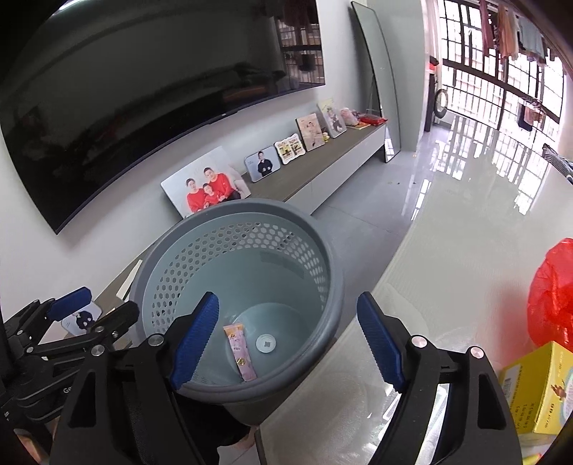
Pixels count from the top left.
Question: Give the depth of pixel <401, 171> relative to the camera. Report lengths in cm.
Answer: Around 161.7 centimeters.

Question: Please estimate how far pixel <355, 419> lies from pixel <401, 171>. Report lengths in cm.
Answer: Close to 191.4 centimeters.

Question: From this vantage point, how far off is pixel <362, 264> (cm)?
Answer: It's about 106.0 centimeters away.

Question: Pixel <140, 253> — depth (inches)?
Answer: Roughly 29.4 inches.

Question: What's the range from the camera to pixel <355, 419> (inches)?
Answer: It's about 4.2 inches away.

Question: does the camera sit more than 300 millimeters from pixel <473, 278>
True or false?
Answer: False.

